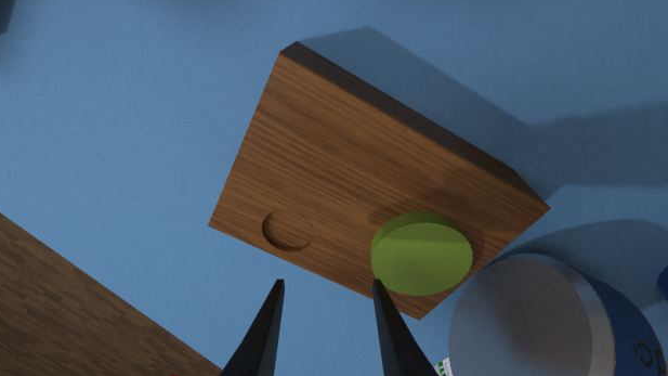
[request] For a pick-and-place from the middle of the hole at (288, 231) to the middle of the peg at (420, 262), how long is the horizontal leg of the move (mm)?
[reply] 57
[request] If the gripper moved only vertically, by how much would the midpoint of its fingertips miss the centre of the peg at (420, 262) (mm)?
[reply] 38
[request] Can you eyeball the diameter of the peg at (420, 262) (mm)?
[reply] 41
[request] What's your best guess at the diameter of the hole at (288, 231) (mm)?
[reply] 24
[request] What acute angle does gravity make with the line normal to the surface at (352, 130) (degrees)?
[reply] 0
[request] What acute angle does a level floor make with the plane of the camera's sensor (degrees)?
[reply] 30
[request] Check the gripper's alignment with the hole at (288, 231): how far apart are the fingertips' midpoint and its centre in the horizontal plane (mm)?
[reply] 21
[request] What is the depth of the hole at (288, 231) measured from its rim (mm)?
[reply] 3
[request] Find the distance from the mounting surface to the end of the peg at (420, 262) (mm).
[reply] 8
